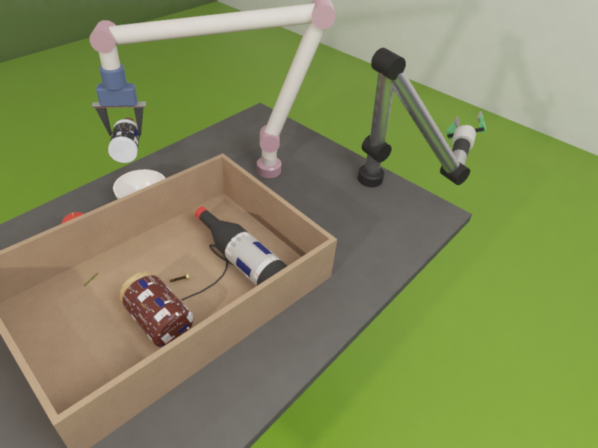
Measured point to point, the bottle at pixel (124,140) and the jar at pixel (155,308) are 498 millimeters apart.
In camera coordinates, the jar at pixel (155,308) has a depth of 896 millimeters.
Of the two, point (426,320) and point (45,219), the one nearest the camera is point (45,219).
